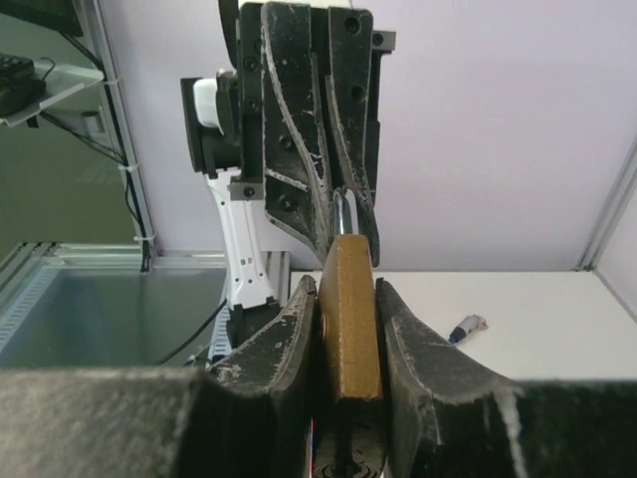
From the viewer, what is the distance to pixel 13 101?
623mm

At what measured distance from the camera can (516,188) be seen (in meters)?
0.891

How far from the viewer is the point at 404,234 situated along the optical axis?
3.148ft

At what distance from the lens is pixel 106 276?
0.898 m

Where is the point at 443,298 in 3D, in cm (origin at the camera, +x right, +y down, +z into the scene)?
(25.7, 12.1, 86.4)

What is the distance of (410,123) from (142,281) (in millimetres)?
613

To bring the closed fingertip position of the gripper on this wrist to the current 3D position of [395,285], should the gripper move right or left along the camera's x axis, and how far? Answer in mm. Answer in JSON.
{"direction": "right", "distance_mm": 153}

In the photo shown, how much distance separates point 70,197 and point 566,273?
1.338 metres

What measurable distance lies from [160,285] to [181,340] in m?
0.159

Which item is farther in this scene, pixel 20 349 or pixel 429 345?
pixel 20 349

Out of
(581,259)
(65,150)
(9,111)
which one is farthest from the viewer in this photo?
(65,150)

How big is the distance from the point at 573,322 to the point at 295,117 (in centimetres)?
84.9

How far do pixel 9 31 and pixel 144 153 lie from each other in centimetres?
26.8

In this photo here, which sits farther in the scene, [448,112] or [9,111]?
[448,112]

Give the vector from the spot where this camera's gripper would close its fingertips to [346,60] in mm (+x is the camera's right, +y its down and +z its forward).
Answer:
(2, -94, 36)

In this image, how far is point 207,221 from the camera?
2.992ft

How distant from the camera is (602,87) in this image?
0.759m

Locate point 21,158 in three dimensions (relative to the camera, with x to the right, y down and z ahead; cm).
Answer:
(-88.4, -24.0, 134.9)

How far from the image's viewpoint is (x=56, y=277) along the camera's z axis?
88.9 cm

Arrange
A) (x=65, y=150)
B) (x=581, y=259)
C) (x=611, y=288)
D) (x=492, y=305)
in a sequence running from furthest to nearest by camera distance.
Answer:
(x=65, y=150) → (x=581, y=259) → (x=611, y=288) → (x=492, y=305)

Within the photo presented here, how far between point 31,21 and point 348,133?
25.76 inches

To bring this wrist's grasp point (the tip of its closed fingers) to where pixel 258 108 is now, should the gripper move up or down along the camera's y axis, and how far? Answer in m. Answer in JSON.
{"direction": "up", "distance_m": 0.078}

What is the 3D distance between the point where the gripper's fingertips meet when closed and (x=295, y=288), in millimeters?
747

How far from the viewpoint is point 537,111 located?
0.790 meters

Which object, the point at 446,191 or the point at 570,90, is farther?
the point at 446,191

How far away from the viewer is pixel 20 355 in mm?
734

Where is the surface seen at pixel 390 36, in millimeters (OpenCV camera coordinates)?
(35, -99, 206)
